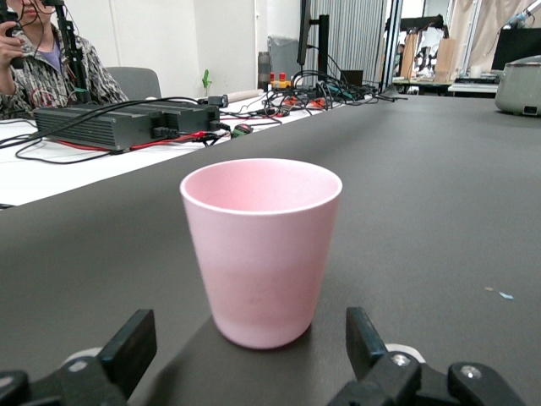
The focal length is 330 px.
(1) Is the pink cup small enough across to fit a 16 cm opening? (Y/N)
Solution: Y.
(2) I'm curious how long the pink cup is. (in cm) Number only.
Solution: 10.1
